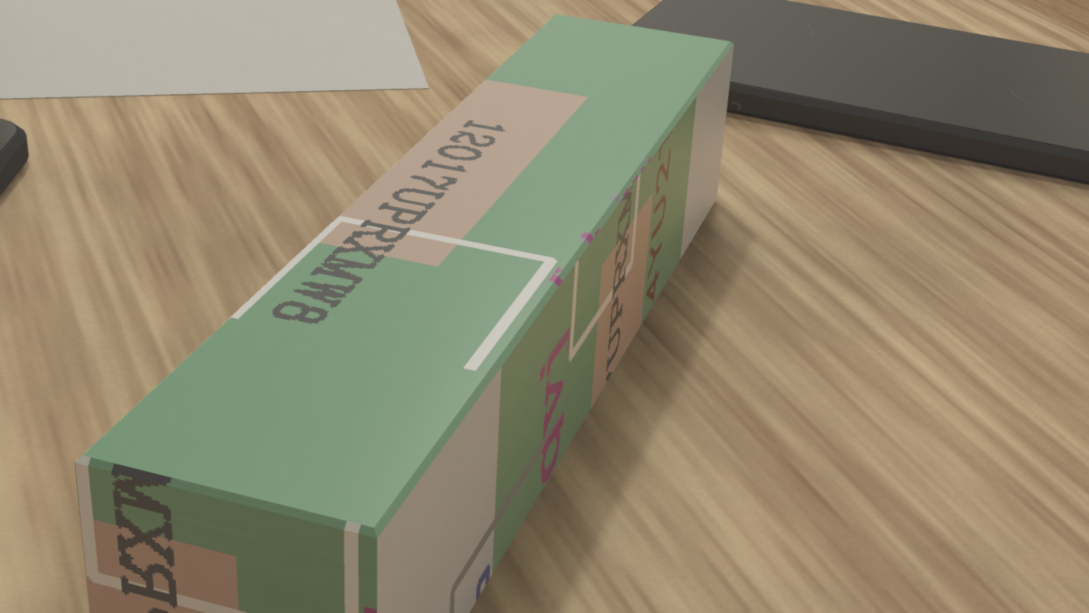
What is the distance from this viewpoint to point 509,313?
0.244 metres

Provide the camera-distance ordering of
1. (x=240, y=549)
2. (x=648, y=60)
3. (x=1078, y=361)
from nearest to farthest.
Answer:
1. (x=240, y=549)
2. (x=1078, y=361)
3. (x=648, y=60)

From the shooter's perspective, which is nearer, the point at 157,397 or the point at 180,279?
the point at 157,397

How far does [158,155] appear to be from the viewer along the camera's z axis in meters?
0.382

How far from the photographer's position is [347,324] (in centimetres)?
23.9

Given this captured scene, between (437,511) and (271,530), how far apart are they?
0.025 m

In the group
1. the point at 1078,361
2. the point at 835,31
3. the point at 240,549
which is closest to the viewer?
the point at 240,549

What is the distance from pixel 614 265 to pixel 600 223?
0.62 inches

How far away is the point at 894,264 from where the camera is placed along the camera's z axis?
0.351 metres

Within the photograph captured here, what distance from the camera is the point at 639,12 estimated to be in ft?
1.611

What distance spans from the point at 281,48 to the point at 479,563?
0.240 m

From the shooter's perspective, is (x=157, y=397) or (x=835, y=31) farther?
(x=835, y=31)

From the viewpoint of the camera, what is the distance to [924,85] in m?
0.424

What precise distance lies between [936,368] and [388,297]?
0.119m

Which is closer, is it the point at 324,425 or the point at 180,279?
the point at 324,425

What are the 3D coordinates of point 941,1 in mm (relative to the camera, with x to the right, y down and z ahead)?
(124, -95, 515)

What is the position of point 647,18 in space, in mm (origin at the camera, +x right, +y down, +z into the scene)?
(29, -81, 461)

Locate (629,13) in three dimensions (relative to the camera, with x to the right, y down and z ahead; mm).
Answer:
(25, -87, 489)

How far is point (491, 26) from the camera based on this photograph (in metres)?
0.473

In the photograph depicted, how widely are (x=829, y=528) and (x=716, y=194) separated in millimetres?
124

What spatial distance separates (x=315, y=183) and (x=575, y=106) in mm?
80

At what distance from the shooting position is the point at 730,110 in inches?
16.61

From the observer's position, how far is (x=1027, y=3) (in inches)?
102.30
